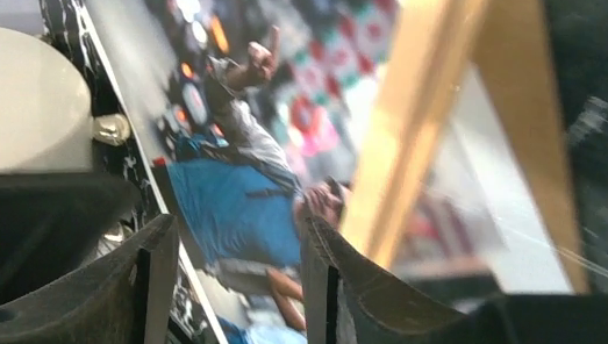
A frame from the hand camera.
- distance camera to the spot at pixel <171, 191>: 0.378 m
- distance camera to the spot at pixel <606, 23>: 0.146 m
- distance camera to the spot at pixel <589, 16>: 0.148 m
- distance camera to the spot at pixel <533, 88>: 0.164 m
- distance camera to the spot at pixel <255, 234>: 0.314 m
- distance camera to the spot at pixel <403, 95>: 0.174 m
